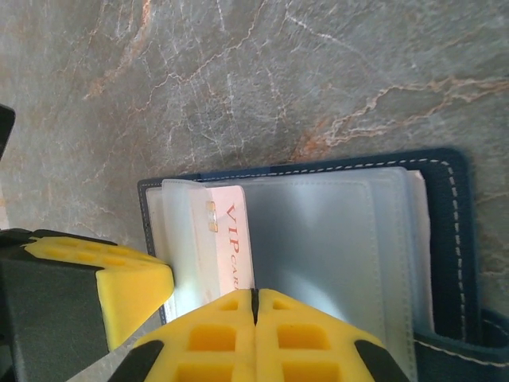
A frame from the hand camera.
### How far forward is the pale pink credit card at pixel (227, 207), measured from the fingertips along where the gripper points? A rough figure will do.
0.02 metres

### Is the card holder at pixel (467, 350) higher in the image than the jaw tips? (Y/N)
N

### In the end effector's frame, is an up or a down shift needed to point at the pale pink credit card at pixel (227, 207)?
up

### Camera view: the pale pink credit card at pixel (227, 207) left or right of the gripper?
left

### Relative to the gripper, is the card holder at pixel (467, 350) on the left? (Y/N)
N

